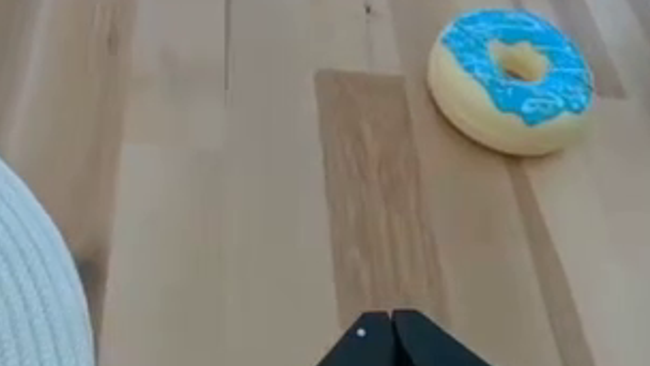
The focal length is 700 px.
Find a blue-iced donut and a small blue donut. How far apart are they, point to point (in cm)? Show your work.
Blue-iced donut: at (509, 78), depth ≈ 33.2 cm
Small blue donut: at (552, 97), depth ≈ 32.3 cm
Offset in the image plane ≈ 2.1 cm
Depth offset = 33.2 − 32.3 = 0.9 cm
Distance = √(offset in the image plane² + depth offset²) = √(2.1² + 0.9²) = 2.3 cm
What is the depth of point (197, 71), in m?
0.324
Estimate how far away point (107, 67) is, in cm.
31.4
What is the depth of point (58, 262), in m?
0.253
